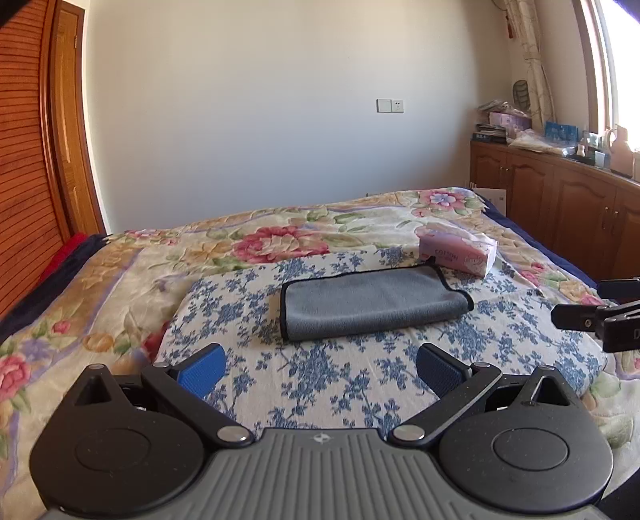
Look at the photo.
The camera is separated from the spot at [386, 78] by 1.49 m.
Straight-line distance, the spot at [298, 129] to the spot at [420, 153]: 0.79 m.
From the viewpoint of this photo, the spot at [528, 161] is 1.22 m away.
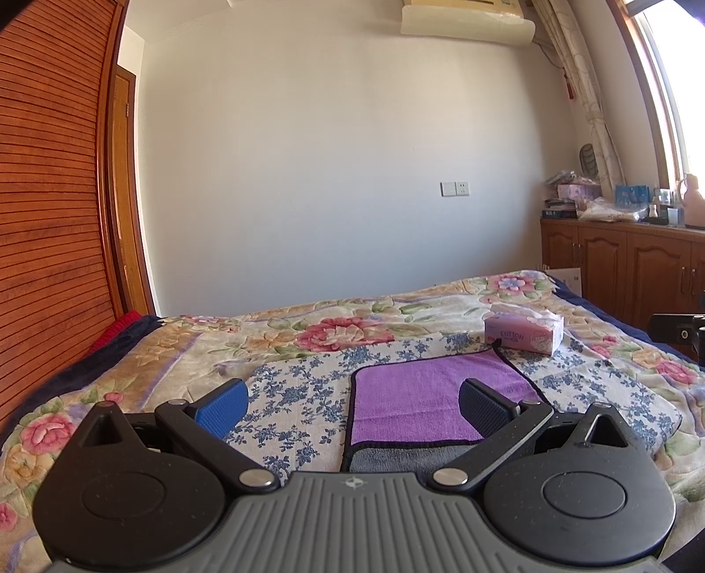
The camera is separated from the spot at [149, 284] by 1.79 m.
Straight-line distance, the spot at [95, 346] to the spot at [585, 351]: 1.21 m.
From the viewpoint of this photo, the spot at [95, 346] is 0.71 m away.
